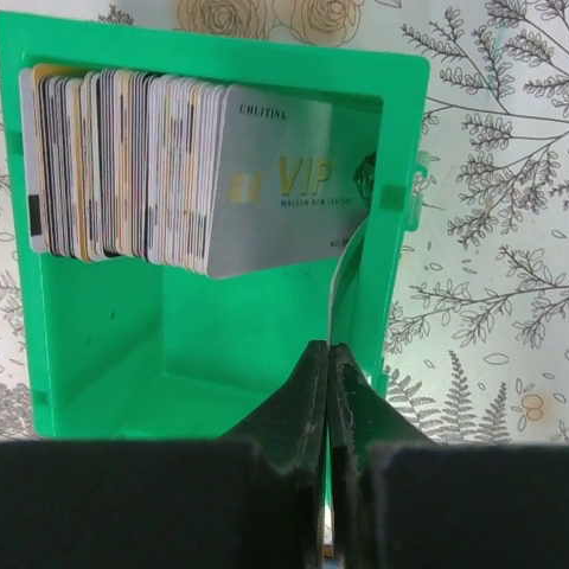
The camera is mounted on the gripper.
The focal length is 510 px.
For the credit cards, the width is 5 cm.
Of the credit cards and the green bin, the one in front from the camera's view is the credit cards.
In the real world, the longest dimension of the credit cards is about 11 cm.
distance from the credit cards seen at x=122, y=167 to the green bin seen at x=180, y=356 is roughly 12 cm
